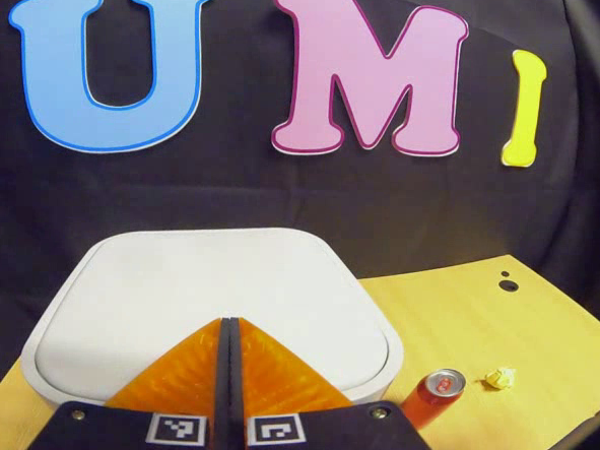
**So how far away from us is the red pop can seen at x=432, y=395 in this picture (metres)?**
0.307 meters

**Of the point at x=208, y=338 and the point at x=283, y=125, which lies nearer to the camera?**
the point at x=208, y=338

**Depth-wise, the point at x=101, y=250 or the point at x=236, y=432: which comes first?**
the point at x=236, y=432

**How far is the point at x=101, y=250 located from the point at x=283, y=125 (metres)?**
0.332 meters

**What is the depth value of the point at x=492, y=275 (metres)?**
0.740 meters

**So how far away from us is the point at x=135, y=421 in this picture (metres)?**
0.063 meters

